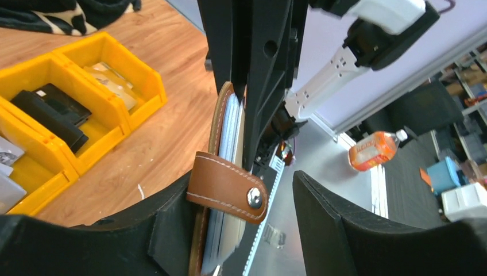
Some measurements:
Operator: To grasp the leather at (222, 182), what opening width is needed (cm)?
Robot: I'd estimate 2.0 cm.
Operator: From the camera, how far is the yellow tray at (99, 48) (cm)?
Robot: It's 50.7 cm away.
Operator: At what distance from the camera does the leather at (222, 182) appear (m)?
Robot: 0.111 m or so.
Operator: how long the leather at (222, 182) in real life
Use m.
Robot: I make the leather at (222, 182) about 0.039 m.
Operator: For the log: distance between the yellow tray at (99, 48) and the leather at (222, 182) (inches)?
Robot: Around 21.1 in.
